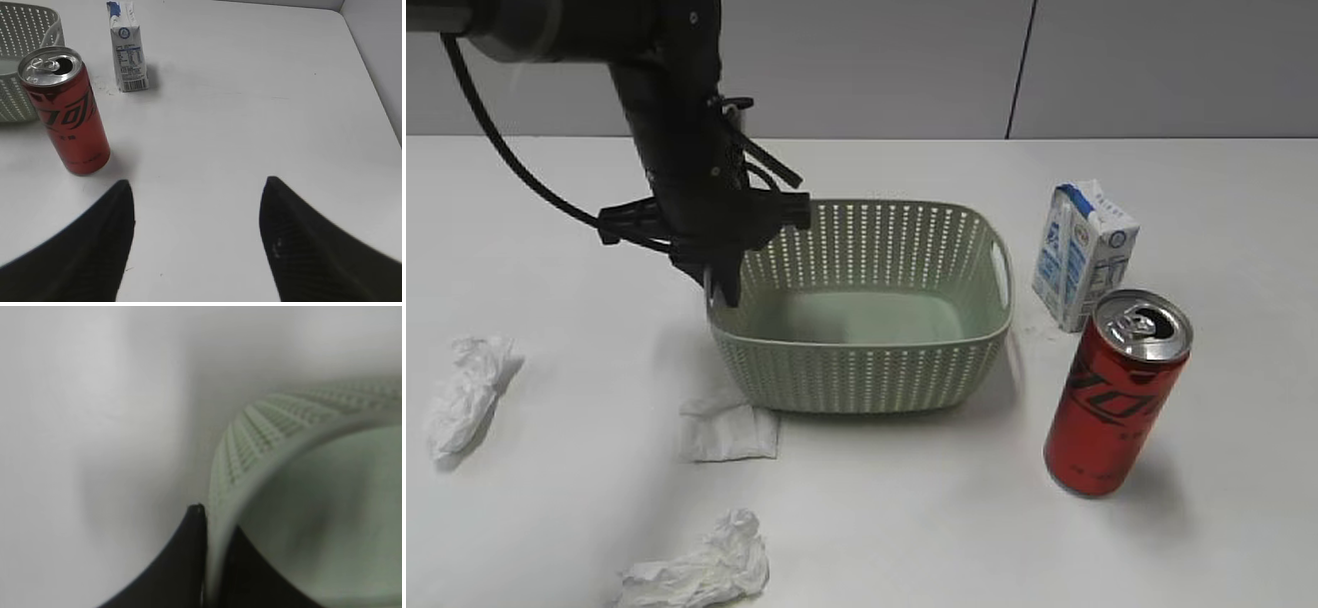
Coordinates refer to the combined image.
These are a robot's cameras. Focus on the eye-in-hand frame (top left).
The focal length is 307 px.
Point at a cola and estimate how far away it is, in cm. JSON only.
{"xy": [64, 113], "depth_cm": 28.6}
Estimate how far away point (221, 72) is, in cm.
49.6
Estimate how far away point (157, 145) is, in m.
0.400
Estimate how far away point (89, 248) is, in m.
0.075
